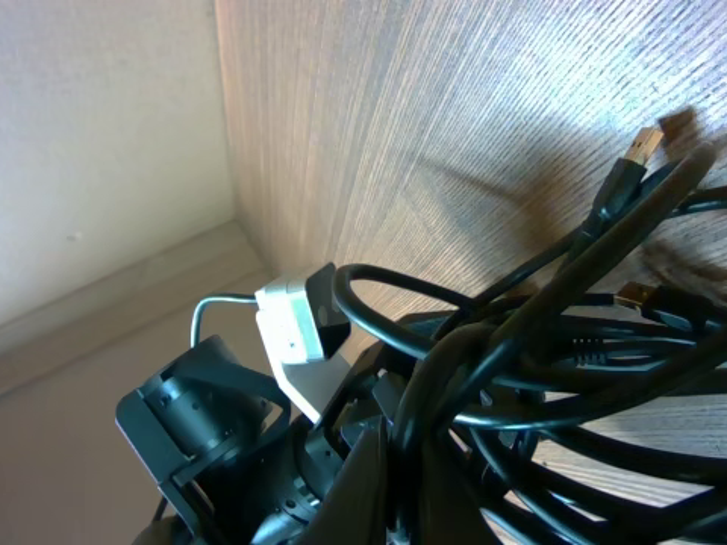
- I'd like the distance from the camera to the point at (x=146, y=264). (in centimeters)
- 89.4 cm
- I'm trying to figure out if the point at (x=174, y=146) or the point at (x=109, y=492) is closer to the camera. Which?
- the point at (x=174, y=146)
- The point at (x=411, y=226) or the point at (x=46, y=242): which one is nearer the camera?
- the point at (x=411, y=226)
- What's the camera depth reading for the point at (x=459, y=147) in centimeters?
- 26.0 cm
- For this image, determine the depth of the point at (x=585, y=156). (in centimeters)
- 19.2 cm
